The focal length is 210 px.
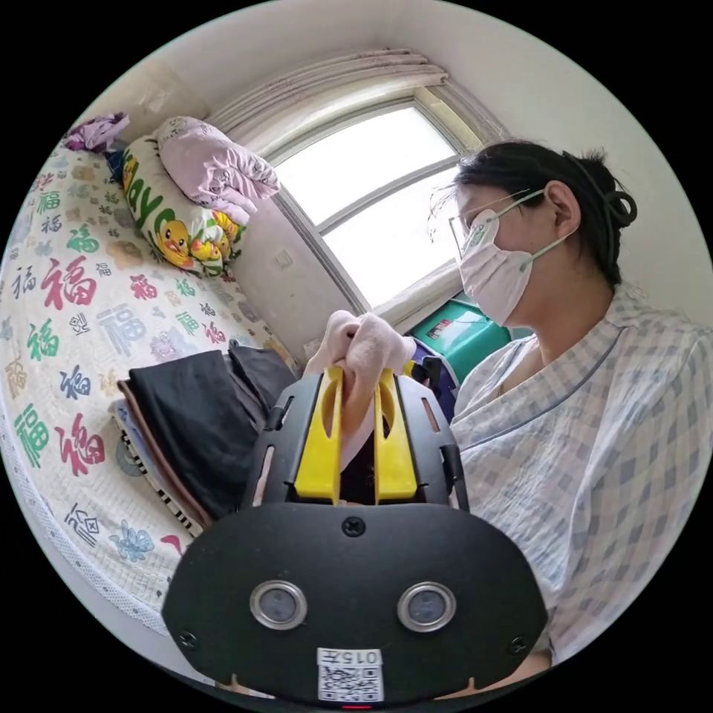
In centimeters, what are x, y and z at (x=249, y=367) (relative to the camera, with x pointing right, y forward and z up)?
(-36.4, 64.5, -0.9)

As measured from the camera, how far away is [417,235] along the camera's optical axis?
129.1 cm

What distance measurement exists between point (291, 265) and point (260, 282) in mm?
226

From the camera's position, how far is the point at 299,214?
1.056m

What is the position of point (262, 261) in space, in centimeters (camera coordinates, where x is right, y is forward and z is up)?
(-59.2, 112.0, 63.1)

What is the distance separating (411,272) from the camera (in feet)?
4.501

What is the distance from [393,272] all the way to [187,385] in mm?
1355

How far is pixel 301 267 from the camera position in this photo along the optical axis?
1.157 meters

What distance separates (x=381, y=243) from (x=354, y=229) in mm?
205

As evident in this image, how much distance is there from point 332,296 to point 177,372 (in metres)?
1.007

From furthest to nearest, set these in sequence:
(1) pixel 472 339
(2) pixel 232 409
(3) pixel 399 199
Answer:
(3) pixel 399 199
(1) pixel 472 339
(2) pixel 232 409

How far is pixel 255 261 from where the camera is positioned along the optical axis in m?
1.112

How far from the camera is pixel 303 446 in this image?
7.5 cm

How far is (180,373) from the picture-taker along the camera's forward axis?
364 millimetres

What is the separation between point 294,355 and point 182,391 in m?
1.005

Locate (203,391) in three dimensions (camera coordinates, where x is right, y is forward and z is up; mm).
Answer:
(-365, 409, -64)

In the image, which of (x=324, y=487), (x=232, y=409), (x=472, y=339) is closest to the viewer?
(x=324, y=487)

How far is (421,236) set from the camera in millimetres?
1298

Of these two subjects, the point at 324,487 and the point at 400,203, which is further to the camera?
the point at 400,203

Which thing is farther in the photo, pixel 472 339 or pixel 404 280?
pixel 404 280

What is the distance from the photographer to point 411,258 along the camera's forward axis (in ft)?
4.398

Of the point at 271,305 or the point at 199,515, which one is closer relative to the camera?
the point at 199,515

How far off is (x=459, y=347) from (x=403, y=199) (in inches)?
45.47
